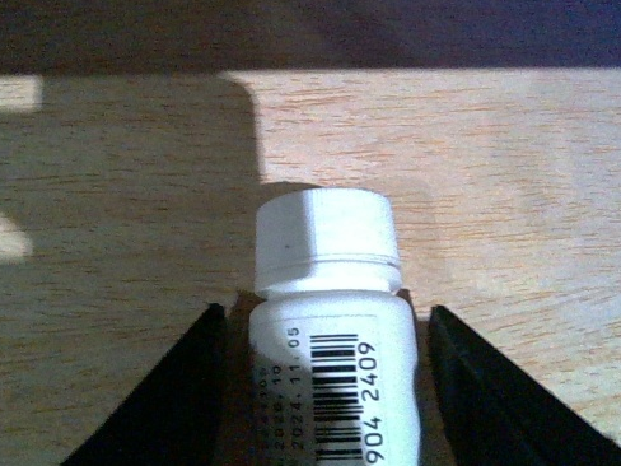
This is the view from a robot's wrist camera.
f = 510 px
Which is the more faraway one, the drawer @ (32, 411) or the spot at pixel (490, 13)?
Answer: the spot at pixel (490, 13)
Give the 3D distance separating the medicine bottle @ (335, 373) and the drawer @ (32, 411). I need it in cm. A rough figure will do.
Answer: about 6 cm
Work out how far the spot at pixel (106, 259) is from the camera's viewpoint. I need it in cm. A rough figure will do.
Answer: about 10 cm
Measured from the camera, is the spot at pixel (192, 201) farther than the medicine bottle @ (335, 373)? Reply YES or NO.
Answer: YES
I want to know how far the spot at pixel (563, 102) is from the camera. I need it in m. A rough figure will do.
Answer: about 0.14 m
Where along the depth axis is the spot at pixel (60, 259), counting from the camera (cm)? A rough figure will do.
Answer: about 10 cm
